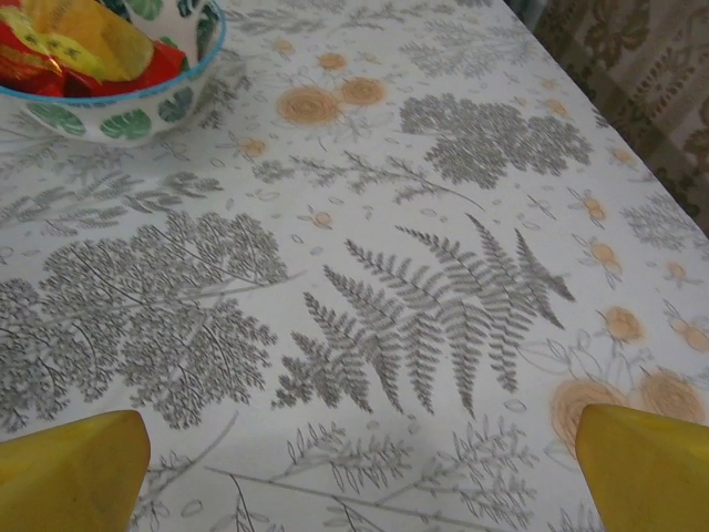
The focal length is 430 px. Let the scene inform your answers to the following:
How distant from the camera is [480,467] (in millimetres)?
170

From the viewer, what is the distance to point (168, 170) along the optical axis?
236mm

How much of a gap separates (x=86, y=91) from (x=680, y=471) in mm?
252

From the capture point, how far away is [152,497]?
5.94 inches

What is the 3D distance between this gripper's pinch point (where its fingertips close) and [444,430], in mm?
96

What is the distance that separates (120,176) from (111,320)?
0.09 meters

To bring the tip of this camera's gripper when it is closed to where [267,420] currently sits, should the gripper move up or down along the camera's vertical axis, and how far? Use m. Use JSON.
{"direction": "down", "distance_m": 0.025}

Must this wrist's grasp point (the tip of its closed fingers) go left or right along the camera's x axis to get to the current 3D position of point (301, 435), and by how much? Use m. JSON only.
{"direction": "left", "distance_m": 0.023}

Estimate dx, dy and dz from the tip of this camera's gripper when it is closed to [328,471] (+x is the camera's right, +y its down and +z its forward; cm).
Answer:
(-1.2, 4.2, 6.9)

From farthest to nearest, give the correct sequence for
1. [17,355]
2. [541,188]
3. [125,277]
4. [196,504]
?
1. [541,188]
2. [125,277]
3. [17,355]
4. [196,504]

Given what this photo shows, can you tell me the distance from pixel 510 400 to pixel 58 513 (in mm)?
166

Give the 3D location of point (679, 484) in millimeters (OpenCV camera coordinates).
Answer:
(50, 34, 66)

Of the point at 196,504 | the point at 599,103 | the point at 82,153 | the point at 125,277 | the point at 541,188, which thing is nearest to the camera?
the point at 196,504

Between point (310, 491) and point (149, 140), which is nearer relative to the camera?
point (310, 491)

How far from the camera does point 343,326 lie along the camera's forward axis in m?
0.20

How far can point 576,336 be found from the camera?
209 mm

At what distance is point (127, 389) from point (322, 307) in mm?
86

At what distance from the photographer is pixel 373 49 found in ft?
1.08

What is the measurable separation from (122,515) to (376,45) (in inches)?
13.19

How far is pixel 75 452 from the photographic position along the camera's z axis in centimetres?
7.3

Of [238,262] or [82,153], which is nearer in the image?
[238,262]

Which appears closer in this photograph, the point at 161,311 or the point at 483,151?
the point at 161,311

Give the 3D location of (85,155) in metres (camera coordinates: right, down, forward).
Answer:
(-0.149, -0.060, 0.234)

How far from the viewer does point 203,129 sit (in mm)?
257

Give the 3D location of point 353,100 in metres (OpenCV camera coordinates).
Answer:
(-0.003, -0.111, 0.291)

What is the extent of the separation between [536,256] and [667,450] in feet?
0.58

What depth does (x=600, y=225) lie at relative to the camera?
254mm
